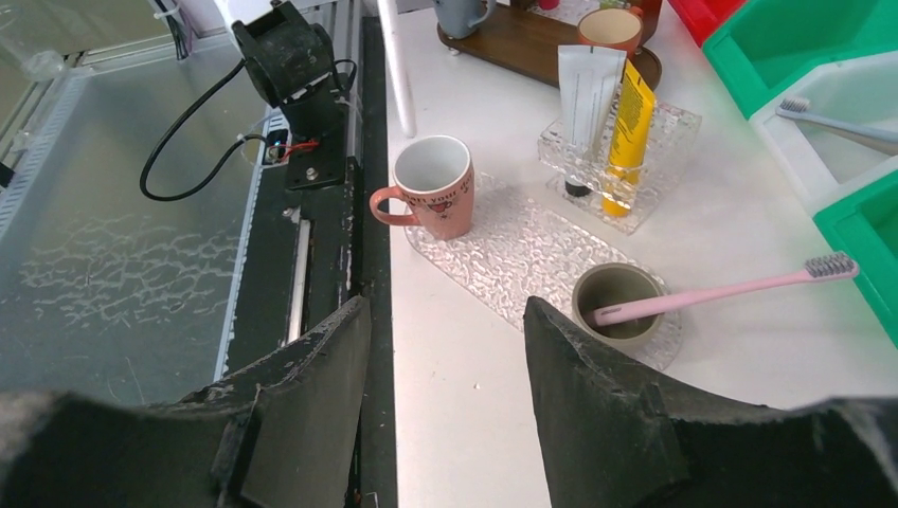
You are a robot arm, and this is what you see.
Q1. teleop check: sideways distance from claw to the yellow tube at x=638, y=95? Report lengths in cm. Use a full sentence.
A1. Relative to the jaws, the side-to-side position of the yellow tube is 13.5 cm to the right.

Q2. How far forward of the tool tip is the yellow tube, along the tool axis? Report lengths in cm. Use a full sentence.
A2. Projected onto the approach axis, the distance from the fingertips to the yellow tube comes to 21.2 cm.

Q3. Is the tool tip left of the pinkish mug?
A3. nope

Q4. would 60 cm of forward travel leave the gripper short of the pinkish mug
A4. nope

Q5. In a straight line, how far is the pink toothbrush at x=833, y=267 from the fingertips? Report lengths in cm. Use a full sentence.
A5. The distance separating the pink toothbrush from the fingertips is 22.5 cm.

